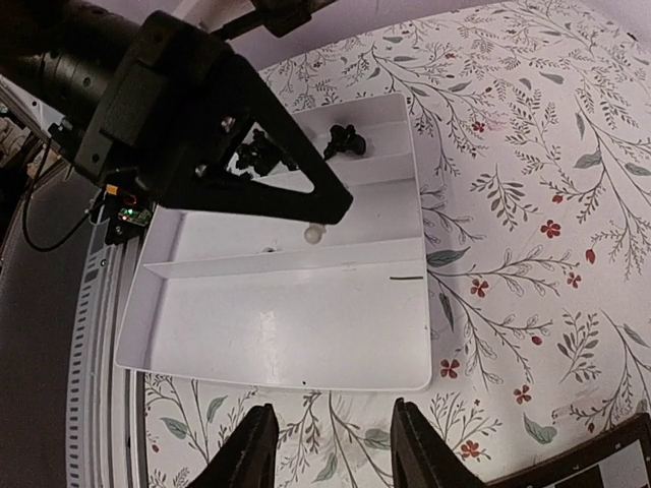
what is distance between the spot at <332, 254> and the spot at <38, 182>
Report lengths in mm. 834 mm
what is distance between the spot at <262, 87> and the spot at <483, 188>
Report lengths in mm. 217 mm
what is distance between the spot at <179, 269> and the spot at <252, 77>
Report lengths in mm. 237 mm
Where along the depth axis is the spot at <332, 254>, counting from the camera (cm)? I'd estimate 26.0 cm.
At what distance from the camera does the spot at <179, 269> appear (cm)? Looks like 30.8 cm.
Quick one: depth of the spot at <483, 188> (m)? The depth is 0.272 m.
